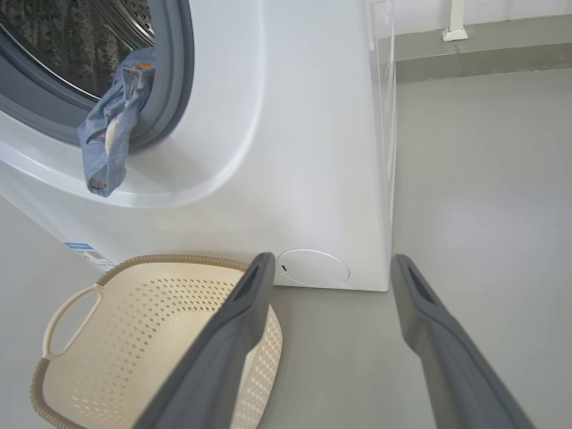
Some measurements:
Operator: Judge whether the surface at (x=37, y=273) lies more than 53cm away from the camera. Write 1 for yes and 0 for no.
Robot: 1
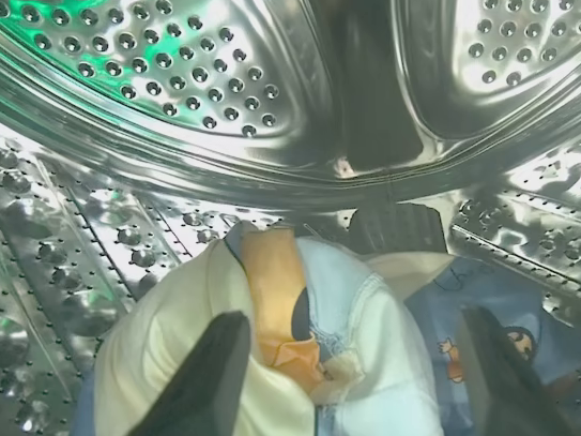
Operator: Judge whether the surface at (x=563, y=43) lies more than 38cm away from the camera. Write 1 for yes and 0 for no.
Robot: 0
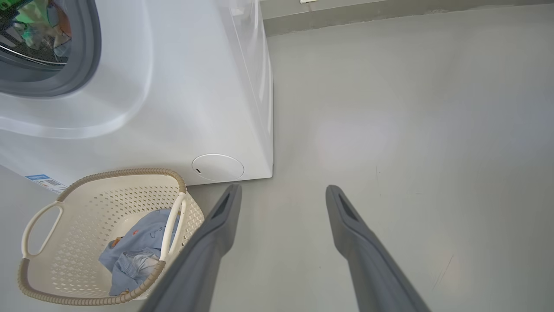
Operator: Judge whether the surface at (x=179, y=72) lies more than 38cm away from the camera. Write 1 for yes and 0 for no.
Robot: 0
